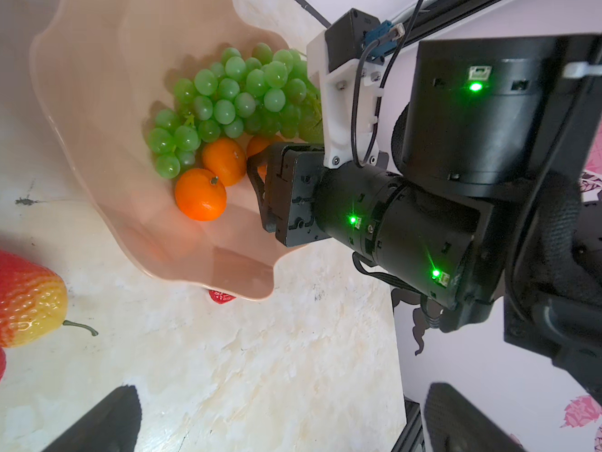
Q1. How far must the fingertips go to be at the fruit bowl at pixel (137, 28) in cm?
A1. 25.9 centimeters.

